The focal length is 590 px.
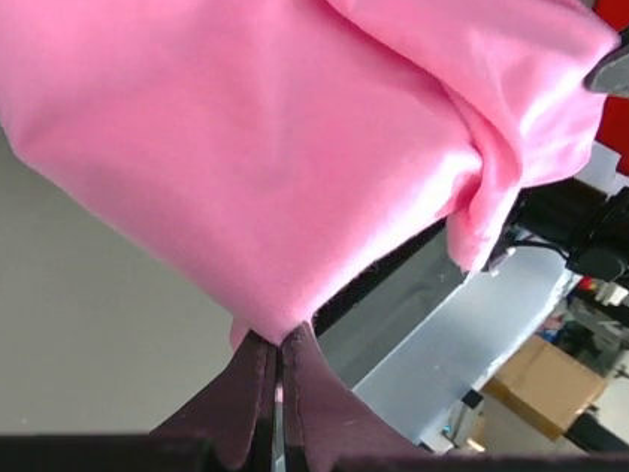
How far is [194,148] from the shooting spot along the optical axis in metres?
0.16

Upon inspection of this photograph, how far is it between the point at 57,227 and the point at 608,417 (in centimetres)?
495.0

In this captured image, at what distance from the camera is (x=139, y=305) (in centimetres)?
25.5

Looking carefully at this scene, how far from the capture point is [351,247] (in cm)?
14.9

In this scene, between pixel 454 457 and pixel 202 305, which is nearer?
pixel 454 457

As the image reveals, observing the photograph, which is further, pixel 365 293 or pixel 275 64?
pixel 365 293

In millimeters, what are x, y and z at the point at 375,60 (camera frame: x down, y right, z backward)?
(-59, 20, -201)

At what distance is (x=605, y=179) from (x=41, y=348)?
1.666ft

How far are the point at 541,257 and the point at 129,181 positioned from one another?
28.77 inches

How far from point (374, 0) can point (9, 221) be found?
0.14 meters

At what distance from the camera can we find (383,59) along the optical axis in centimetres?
20.3

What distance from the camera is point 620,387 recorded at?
4.54 m

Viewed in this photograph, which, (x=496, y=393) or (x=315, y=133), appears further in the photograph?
(x=496, y=393)

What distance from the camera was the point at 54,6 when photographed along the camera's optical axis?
154 millimetres

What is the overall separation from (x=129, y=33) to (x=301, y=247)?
0.283 feet

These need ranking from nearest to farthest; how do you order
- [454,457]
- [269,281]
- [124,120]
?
[454,457] → [269,281] → [124,120]

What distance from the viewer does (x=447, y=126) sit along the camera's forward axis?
18.9 cm

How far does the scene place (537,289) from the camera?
0.89 meters

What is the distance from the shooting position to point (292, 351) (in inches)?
4.65

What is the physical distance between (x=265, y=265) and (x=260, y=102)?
0.06m

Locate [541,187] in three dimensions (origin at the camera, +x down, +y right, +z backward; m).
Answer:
(-0.042, 0.199, -0.527)

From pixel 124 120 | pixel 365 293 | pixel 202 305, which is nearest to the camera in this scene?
pixel 124 120

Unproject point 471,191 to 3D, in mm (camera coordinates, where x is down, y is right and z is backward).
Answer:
(-15, 52, -199)
